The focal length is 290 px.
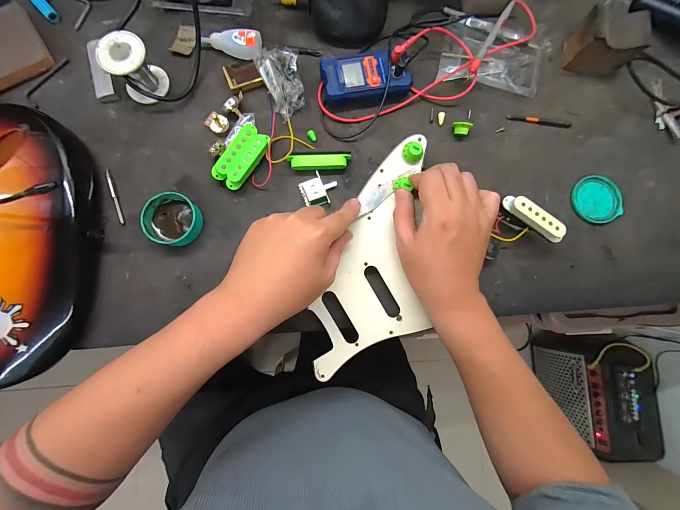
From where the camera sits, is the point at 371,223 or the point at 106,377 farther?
the point at 371,223

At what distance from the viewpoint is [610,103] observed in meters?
0.407

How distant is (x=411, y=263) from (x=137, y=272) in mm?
328

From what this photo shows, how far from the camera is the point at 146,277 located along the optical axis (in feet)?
1.165

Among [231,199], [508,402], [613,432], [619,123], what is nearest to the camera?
[508,402]

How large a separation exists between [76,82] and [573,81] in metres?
0.681

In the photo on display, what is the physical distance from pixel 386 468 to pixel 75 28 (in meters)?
0.661

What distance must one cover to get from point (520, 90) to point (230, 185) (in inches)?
16.23

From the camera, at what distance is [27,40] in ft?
1.267

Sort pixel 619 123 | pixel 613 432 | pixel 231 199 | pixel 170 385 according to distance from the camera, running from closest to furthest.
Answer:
pixel 170 385, pixel 231 199, pixel 619 123, pixel 613 432

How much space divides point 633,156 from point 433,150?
0.284 metres

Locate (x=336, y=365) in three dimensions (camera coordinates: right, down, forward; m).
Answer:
(-0.004, 0.133, 0.350)

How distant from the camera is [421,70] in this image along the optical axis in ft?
1.350

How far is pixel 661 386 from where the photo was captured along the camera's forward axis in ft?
2.796

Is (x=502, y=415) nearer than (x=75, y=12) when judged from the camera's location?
Yes

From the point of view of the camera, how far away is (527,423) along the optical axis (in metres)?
0.299

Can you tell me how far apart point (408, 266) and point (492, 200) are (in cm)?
11.2

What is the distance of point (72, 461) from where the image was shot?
219mm

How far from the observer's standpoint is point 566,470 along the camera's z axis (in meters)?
0.293

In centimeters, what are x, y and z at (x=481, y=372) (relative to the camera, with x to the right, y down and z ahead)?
(14.9, 12.3, 30.6)

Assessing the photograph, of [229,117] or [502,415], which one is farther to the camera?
[229,117]

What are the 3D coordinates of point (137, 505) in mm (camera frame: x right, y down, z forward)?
(-346, 426, 496)

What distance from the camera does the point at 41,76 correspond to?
1.258ft
